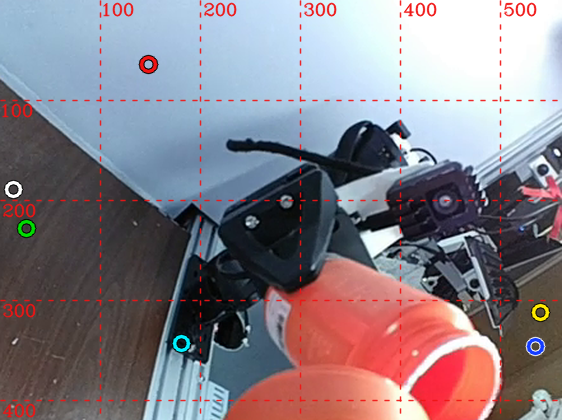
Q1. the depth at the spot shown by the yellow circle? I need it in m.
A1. 2.429 m

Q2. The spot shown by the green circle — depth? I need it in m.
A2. 0.512 m

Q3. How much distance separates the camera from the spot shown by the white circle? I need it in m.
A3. 0.527 m

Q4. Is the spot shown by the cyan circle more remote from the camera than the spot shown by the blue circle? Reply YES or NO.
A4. NO

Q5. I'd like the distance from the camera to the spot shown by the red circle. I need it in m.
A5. 0.667 m

